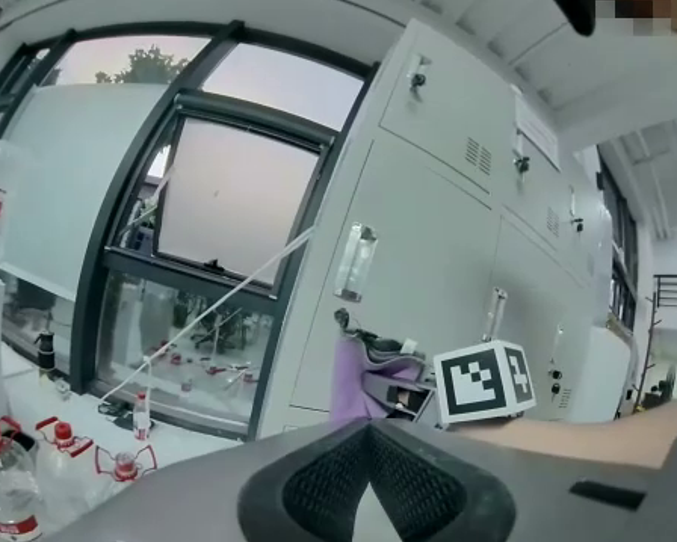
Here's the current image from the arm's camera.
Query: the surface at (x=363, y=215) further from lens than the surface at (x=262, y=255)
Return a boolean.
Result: False
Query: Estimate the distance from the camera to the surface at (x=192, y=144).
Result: Roughly 107.4 cm.
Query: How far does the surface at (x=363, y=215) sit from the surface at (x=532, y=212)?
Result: Roughly 42.9 cm.
